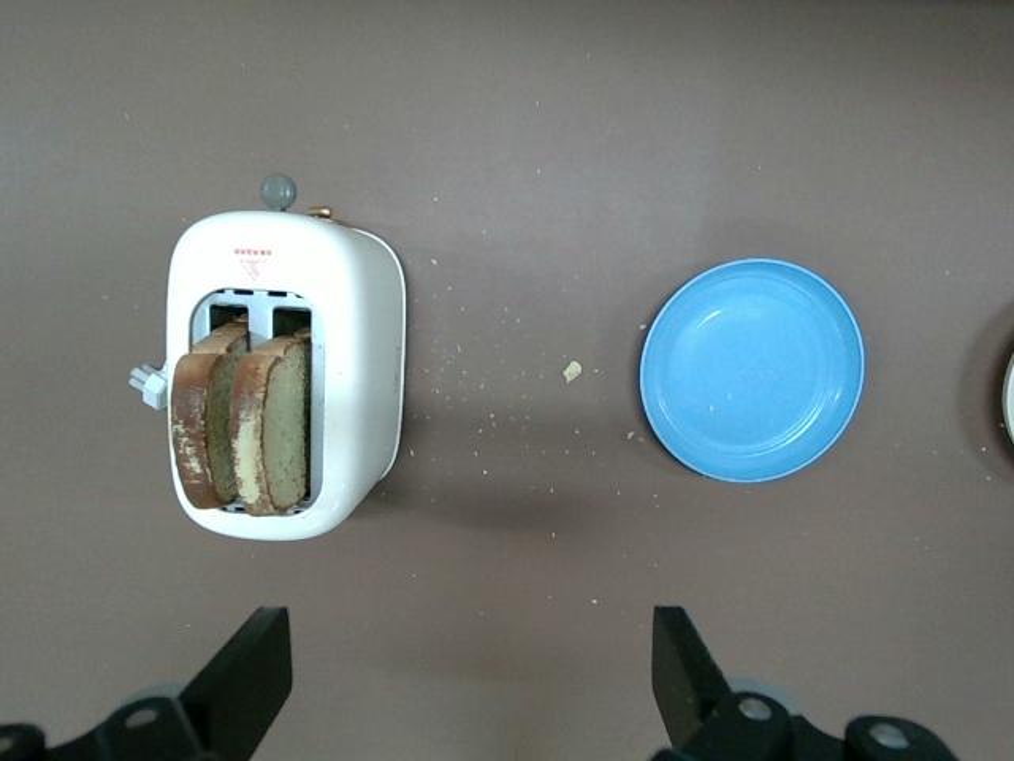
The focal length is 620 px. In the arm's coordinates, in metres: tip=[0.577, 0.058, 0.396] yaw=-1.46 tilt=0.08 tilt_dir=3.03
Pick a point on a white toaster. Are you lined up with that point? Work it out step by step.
White toaster: at (358, 378)
Going straight down, the gripper lands at: (509, 380)
Offset right in the picture ≈ -0.097 m
Offset up in the picture ≈ 0.028 m
Picture right, in the arm's axes = (cos(yaw), sin(yaw)) = (cos(-1.46), sin(-1.46)) = (0.111, -0.994)
Picture up, in the arm's axes = (-sin(yaw), cos(yaw)) = (0.994, 0.111)
Move = offset right × picture right + offset up × picture up = -0.097 × (0.111, -0.994) + 0.028 × (0.994, 0.111) = (0.017, 0.100) m
Target = tip + move = (0.577, 0.058) + (0.017, 0.100) = (0.594, 0.158) m
Length of the move = √(0.017² + 0.100²) = 0.101 m
Lined up (within 0.02 m)? 0.101 ≥ 0.02, so no
